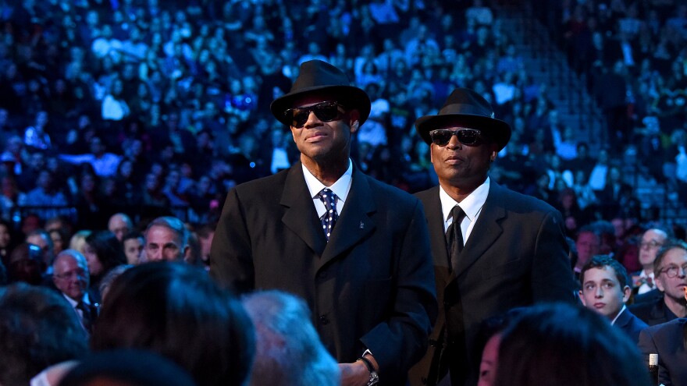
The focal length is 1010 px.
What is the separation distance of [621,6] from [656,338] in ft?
57.1

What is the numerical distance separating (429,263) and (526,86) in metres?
15.2

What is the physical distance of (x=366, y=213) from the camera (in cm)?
402

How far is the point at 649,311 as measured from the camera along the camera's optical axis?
7789mm

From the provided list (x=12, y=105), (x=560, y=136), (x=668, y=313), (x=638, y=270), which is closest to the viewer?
(x=668, y=313)

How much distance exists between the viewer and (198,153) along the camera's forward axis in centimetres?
1451

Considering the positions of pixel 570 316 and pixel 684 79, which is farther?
pixel 684 79

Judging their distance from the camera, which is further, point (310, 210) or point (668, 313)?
point (668, 313)

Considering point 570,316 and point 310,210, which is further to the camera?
point 310,210

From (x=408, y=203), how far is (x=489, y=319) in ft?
5.42

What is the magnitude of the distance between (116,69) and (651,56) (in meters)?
10.7

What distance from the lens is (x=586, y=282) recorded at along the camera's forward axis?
712cm

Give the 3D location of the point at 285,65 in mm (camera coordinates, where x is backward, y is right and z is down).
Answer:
(-17484, -1005, -2200)

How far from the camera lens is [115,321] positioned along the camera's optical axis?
197 centimetres

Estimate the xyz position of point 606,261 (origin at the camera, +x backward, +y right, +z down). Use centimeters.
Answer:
(-711, 185, 48)

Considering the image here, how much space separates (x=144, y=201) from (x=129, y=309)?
35.9 feet

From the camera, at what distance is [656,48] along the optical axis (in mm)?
20531

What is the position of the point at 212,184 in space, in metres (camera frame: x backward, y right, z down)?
(-13.54, -1.75, -0.11)

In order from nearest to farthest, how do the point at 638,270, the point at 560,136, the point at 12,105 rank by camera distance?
the point at 638,270, the point at 12,105, the point at 560,136

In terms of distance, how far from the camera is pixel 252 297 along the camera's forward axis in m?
2.46

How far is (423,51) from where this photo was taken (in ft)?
62.4

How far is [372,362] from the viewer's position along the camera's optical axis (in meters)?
3.77

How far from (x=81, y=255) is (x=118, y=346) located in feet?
20.4
